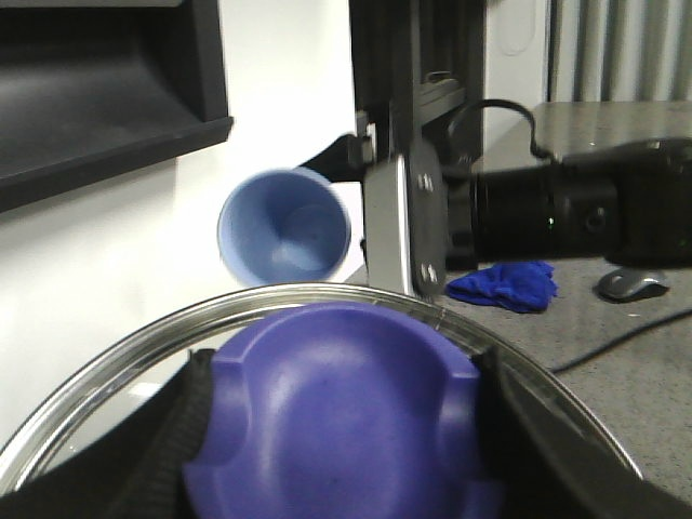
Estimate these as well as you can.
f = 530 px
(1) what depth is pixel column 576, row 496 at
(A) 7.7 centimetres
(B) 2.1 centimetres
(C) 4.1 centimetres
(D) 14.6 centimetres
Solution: (A)
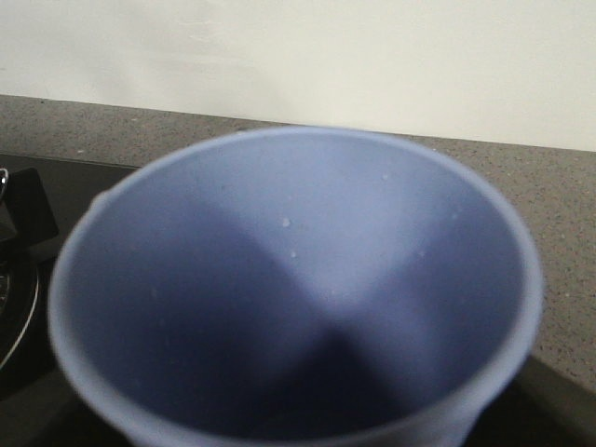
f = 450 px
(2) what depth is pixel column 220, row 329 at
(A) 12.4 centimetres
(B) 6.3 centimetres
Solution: (A)
